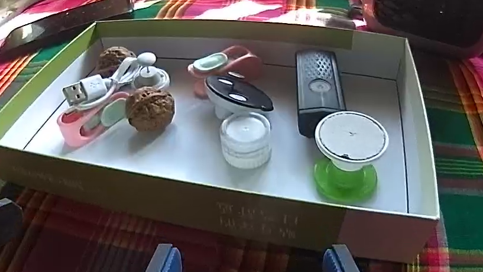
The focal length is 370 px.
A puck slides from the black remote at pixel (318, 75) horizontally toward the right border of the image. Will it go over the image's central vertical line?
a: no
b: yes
a
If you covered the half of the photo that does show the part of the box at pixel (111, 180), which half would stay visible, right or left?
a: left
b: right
b
